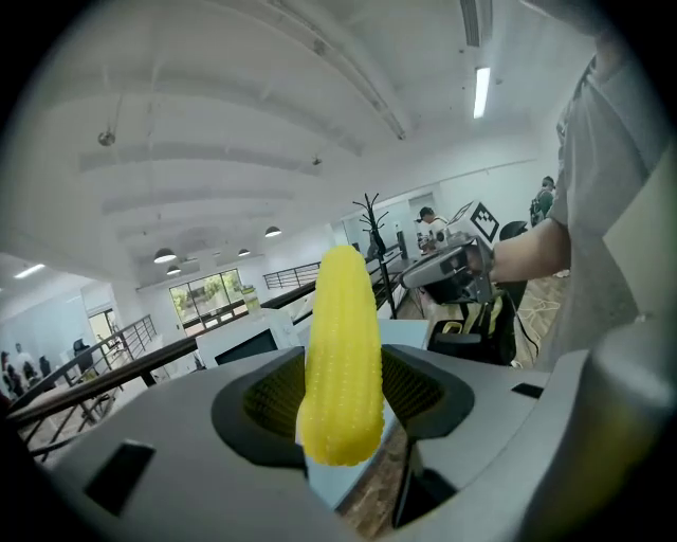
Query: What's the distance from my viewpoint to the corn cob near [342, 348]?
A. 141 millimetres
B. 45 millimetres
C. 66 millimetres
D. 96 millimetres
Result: D. 96 millimetres
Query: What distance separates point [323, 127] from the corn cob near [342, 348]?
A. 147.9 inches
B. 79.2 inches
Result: A. 147.9 inches
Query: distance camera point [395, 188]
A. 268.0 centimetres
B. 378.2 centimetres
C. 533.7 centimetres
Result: B. 378.2 centimetres
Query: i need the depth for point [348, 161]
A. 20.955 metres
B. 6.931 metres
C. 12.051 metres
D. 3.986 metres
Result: D. 3.986 metres
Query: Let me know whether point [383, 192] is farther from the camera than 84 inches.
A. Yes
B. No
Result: A. Yes
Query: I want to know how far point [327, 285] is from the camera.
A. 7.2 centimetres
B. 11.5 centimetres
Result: B. 11.5 centimetres
